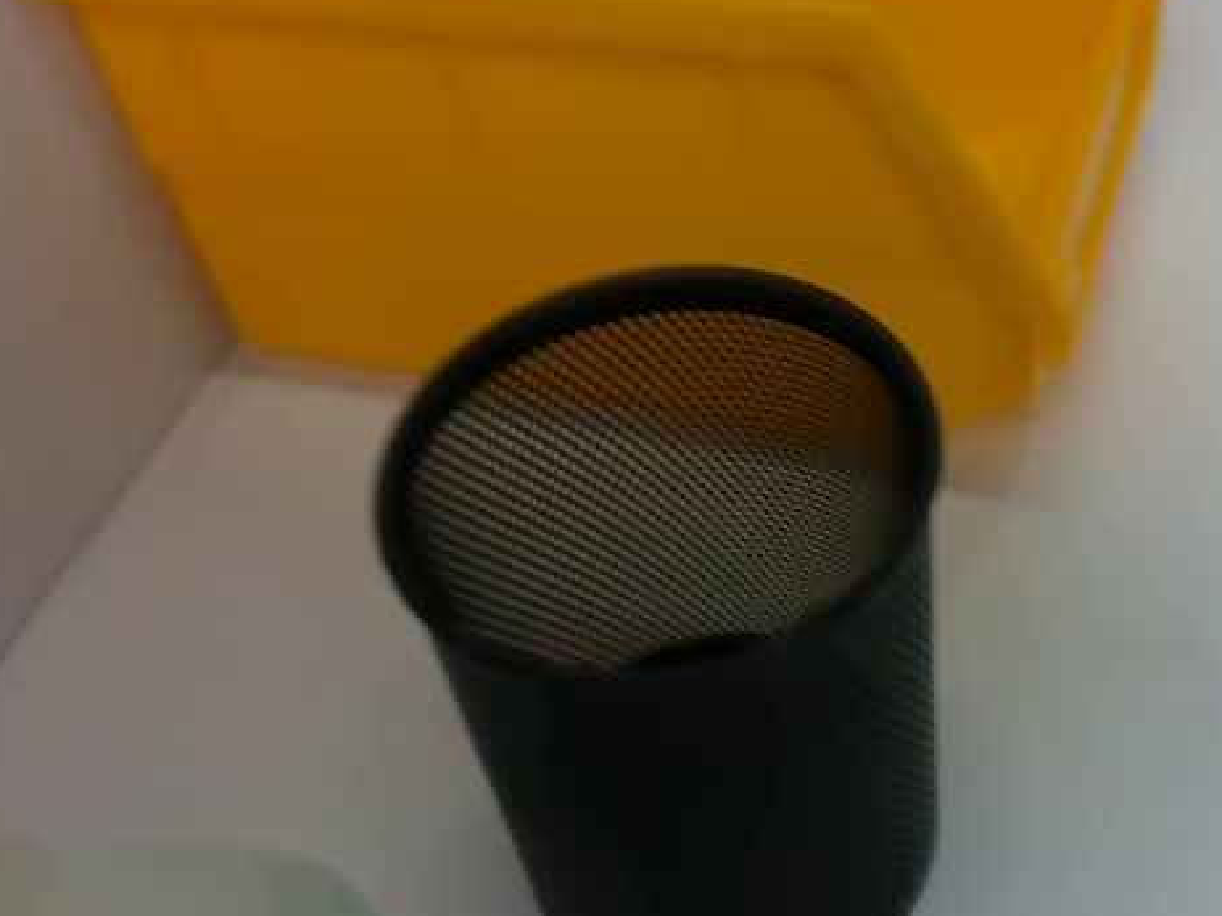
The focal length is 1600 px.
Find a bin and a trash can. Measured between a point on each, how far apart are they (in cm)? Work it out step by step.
Bin: pixel (407, 125), depth ≈ 33.1 cm
Trash can: pixel (658, 489), depth ≈ 28.9 cm
Gap in the image plane ≈ 9.3 cm
Depth gap = 33.1 - 28.9 = 4.2 cm
Total distance = √(gap in the image plane² + depth gap²) = √(9.3² + 4.2²) = 10.2 cm
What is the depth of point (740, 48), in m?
0.286
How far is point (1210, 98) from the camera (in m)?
0.441
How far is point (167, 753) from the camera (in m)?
0.336
